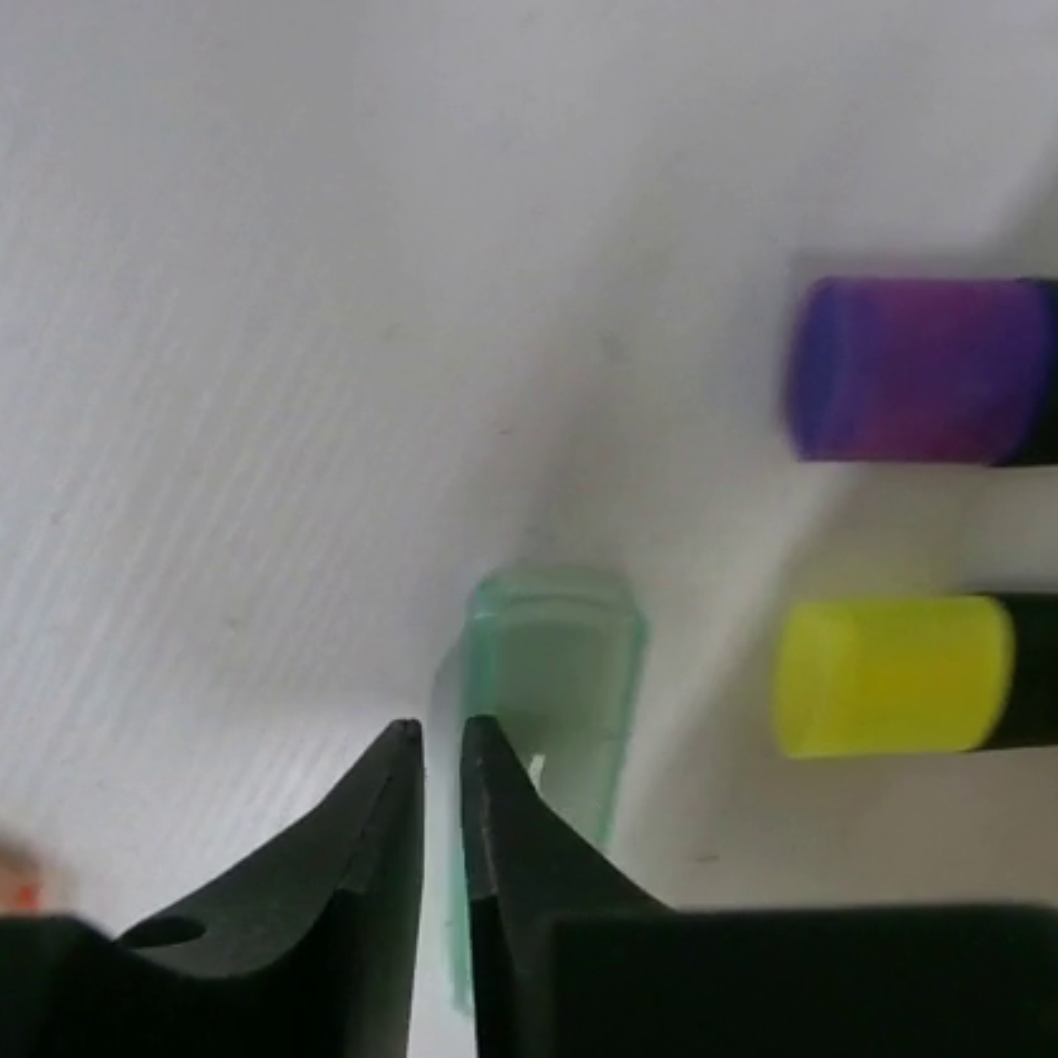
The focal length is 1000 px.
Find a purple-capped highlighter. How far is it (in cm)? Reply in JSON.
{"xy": [1026, 372], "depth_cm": 13.9}
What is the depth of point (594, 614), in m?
0.158
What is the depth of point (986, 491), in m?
0.162
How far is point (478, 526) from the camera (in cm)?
15.1
